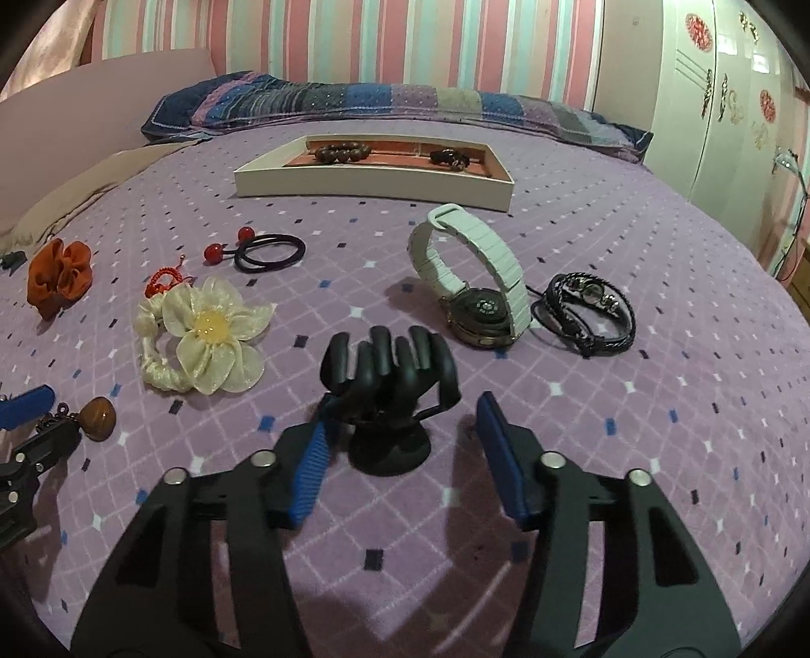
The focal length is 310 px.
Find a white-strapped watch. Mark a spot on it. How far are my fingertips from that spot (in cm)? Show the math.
Where the fingertips would meet: at (406, 408), depth: about 12.9 cm
White-strapped watch: at (485, 318), depth: about 16.8 cm
Forward = object depth - fingertip depth = 16.8 - 12.9 = 3.9 cm
Right of the fingertips: about 4.3 cm
Down from the fingertips: about -3.8 cm
Distance = sqrt(forward^2 + right^2 + down^2) = sqrt(3.9^2 + 4.3^2 + (-3.8)^2) = 6.9 cm
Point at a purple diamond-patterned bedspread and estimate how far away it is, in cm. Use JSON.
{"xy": [414, 565], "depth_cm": 8.5}
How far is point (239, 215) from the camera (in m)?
0.289
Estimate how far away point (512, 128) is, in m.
0.948
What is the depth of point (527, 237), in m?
0.276
